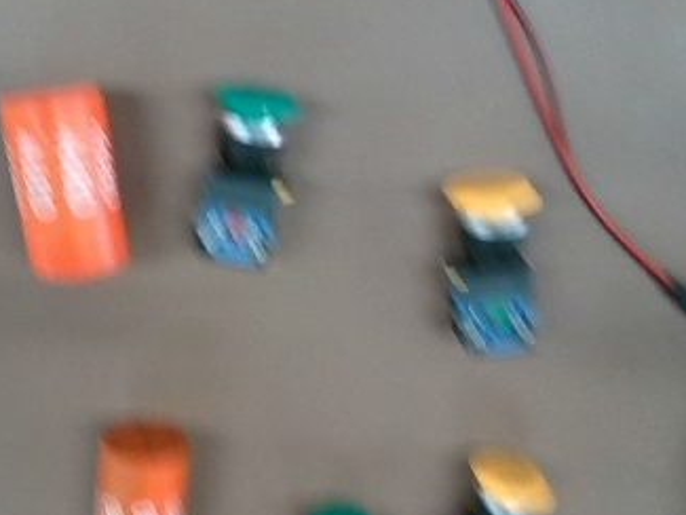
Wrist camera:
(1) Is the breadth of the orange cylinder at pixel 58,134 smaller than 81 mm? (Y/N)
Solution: Y.
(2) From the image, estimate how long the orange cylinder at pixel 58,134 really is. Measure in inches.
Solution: Approx. 3.3 in.
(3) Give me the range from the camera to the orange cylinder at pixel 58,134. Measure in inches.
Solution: Approx. 13.9 in.
